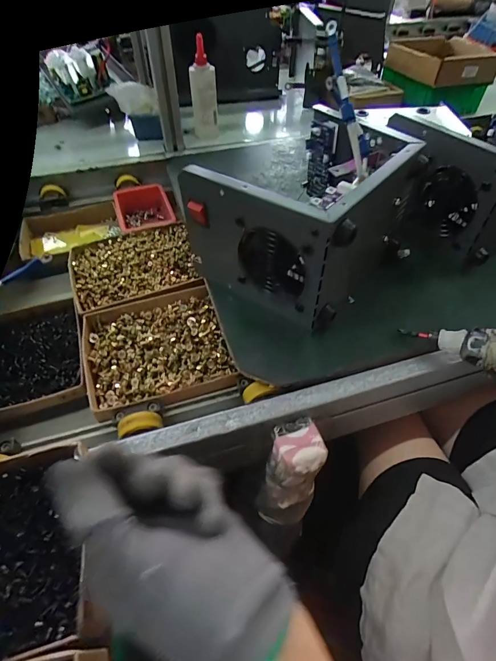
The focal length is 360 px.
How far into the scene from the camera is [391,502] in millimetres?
481

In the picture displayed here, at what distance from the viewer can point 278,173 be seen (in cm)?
67.7

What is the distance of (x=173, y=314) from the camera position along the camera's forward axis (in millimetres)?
488

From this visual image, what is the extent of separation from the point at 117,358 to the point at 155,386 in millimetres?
70

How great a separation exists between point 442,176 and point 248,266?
283mm

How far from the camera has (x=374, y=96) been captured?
0.910 m

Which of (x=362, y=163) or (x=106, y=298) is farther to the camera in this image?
(x=106, y=298)

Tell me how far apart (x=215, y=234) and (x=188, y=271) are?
0.481 feet

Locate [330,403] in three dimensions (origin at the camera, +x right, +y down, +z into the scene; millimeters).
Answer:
(86, 76, 371)

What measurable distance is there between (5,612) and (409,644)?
0.341 m

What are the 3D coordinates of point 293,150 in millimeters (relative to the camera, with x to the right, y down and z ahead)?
(96, -378, 745)

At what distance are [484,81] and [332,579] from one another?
1.126m

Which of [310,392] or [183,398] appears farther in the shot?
[183,398]

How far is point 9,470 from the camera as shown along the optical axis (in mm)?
292

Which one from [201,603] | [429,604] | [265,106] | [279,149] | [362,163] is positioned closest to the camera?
[201,603]

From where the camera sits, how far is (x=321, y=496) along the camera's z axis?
499 millimetres

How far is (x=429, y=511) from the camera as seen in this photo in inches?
16.02

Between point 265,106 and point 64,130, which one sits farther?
point 265,106

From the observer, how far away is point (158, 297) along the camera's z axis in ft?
1.659

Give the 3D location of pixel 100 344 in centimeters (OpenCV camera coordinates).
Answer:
(-19.2, 1.8, 46.3)

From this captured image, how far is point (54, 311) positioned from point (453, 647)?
1.927 feet

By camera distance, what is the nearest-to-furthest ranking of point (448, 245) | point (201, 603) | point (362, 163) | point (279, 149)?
point (201, 603), point (362, 163), point (448, 245), point (279, 149)

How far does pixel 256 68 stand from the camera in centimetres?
94.9
